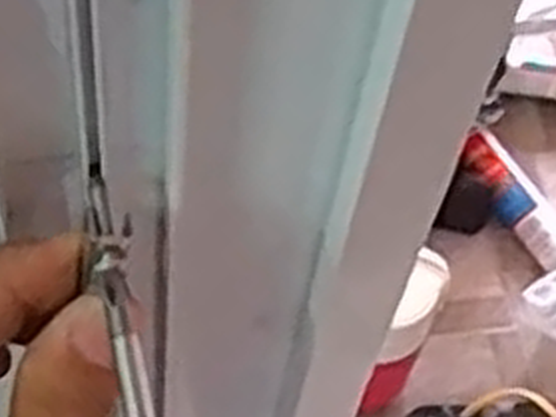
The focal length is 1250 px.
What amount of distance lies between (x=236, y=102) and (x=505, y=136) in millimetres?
1420

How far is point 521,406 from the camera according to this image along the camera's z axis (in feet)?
4.638

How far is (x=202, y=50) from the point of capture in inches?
9.89

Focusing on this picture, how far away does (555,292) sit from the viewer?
1.452 m

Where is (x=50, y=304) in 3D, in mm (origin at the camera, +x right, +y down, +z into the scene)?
(-49, 21, 266)

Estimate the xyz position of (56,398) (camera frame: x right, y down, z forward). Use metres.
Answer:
(-0.048, 0.041, 0.266)

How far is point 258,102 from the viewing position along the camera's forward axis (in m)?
0.267

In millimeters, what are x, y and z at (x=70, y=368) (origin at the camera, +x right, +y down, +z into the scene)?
(-45, 34, 265)

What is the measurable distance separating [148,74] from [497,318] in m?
1.283

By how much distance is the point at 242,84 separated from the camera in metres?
0.261

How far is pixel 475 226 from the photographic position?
1558 mm

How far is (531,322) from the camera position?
1506mm

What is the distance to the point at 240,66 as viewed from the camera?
10.09 inches

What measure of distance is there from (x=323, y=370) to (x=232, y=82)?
0.195 meters

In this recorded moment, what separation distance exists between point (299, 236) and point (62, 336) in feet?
0.258

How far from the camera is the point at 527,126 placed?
1650 mm
